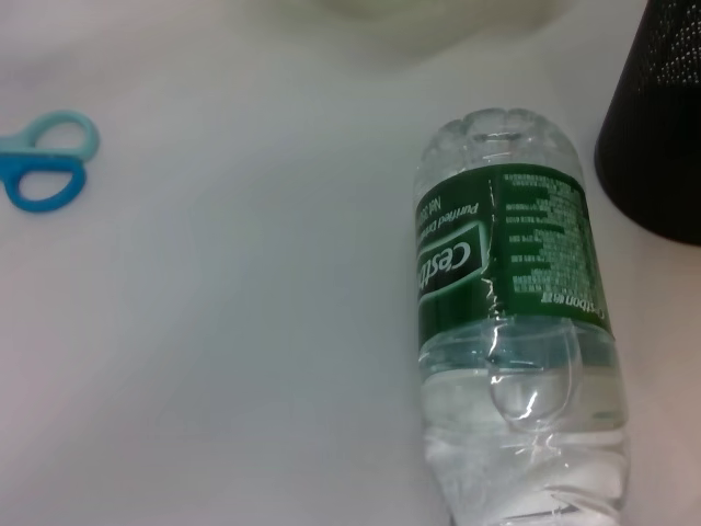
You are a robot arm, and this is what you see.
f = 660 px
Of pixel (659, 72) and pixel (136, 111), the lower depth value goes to pixel (659, 72).
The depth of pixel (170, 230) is 11.0 inches.
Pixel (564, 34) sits 12.7 inches from the camera.
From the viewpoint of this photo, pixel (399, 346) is 9.7 inches away.
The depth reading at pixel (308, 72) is 12.6 inches.
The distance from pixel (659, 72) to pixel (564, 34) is 4.5 inches.
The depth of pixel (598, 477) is 7.1 inches.
